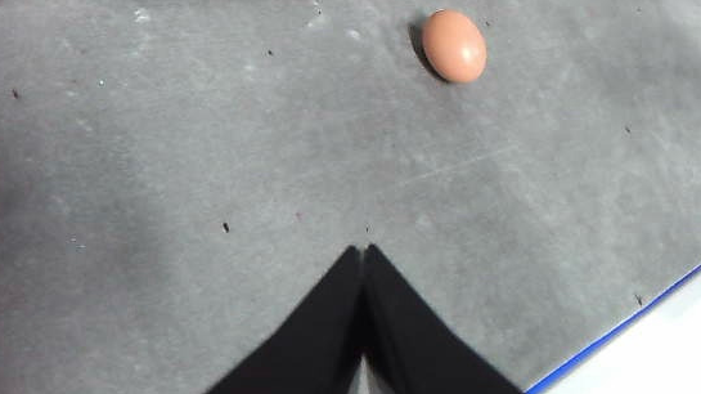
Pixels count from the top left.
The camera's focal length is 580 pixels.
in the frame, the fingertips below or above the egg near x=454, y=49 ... below
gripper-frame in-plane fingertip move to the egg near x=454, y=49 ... right by 0.07 m, then down by 0.03 m
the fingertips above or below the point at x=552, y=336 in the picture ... above
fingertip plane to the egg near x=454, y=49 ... 0.32 m
